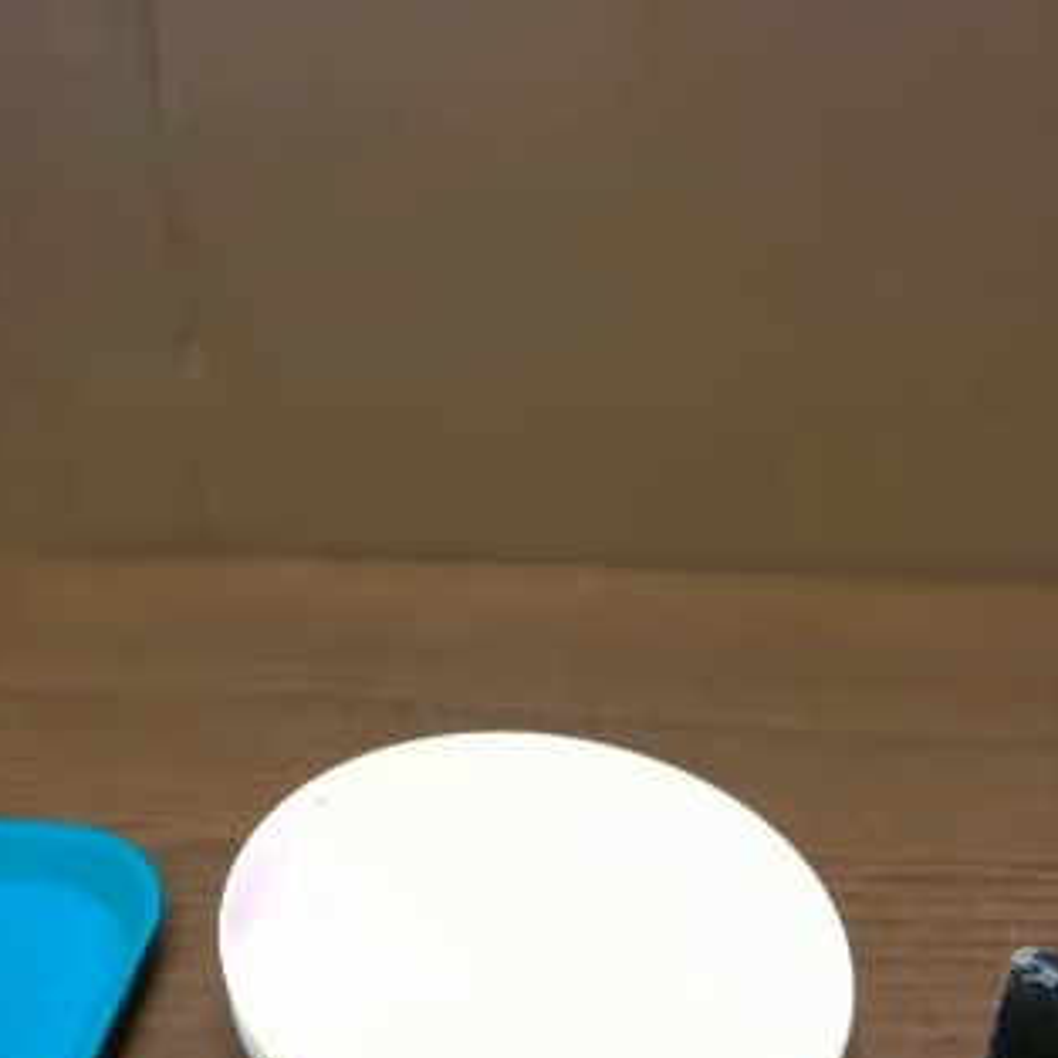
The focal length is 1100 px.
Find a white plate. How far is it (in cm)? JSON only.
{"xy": [542, 965], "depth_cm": 32.1}
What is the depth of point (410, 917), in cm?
33.4
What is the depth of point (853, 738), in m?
0.465
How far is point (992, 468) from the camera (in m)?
0.570
